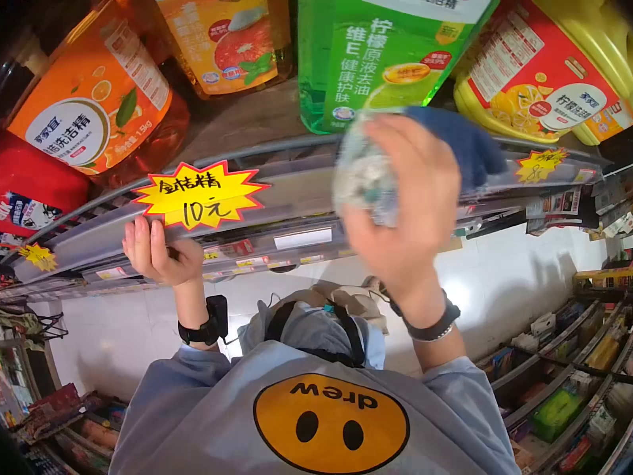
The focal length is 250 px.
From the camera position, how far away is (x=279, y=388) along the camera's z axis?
25.0 cm

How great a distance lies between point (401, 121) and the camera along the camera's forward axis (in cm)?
12.7

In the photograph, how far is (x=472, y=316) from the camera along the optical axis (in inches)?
56.71

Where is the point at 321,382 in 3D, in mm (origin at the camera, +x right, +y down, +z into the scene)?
(4, 190, 279)

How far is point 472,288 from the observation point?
55.81 inches

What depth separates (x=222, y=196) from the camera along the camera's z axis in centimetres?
17.2

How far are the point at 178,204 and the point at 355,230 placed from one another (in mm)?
137

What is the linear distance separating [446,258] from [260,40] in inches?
63.64

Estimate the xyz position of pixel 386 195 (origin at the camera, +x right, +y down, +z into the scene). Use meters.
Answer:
(0.042, -0.025, 0.141)

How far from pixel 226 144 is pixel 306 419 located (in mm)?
271

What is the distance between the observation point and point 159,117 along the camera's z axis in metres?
0.132

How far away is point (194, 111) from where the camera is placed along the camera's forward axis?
0.178 metres

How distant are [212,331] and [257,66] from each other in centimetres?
33.8

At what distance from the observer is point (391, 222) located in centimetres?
14.6

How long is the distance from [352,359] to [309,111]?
411 mm

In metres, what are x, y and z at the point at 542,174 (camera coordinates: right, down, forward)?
(0.288, -0.085, 0.203)

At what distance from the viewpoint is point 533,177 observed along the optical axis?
207mm
